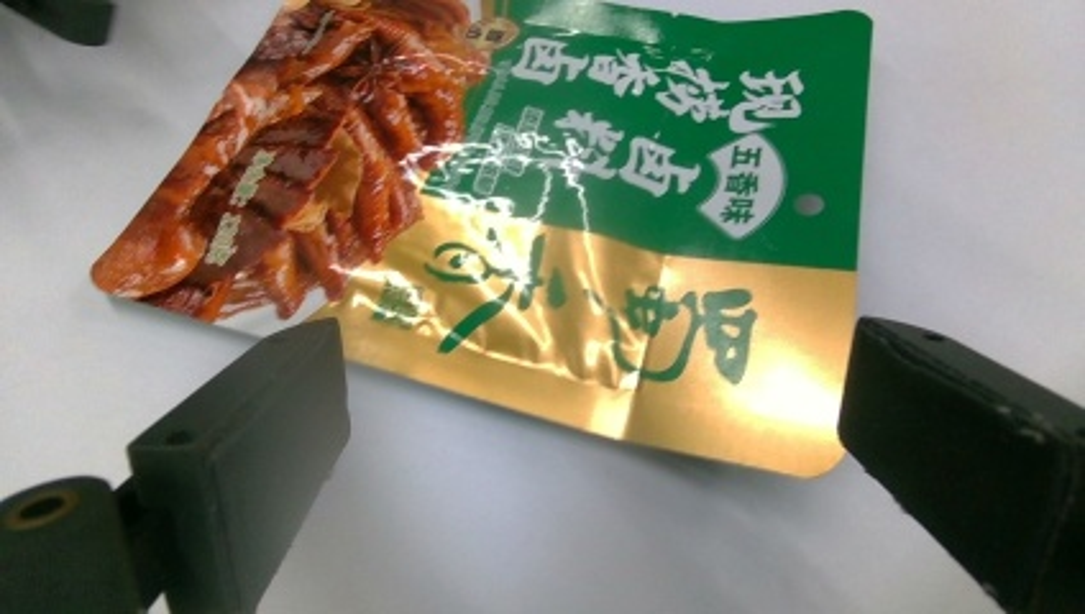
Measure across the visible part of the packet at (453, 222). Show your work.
Physical span ~ 23.3 cm
Endpoints: (145, 204), (855, 246)
Span in pixels = sqrt((855 - 145)**2 + (246 - 204)**2) = 711 px
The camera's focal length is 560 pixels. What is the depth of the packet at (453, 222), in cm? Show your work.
Distance = focal length * physical span / span in pixels = 560 * 23.3 / 711 = 18.4 cm
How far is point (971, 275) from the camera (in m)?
0.171
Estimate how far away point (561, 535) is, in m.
0.144
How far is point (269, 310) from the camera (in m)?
0.173
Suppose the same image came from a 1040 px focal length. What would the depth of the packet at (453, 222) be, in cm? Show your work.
Distance = focal length * physical span / span in pixels = 1040 * 23.3 / 711 = 34.1 cm
